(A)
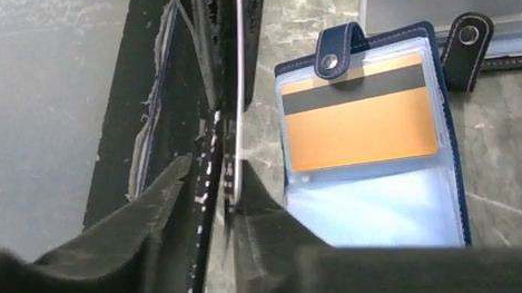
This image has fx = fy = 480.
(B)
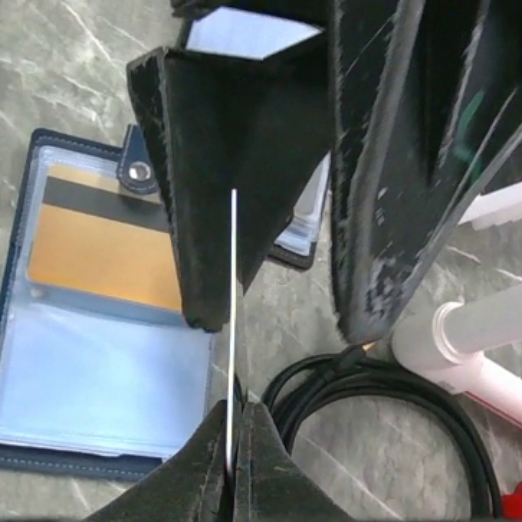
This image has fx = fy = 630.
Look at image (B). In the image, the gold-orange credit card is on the left.
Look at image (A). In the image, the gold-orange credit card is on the right.
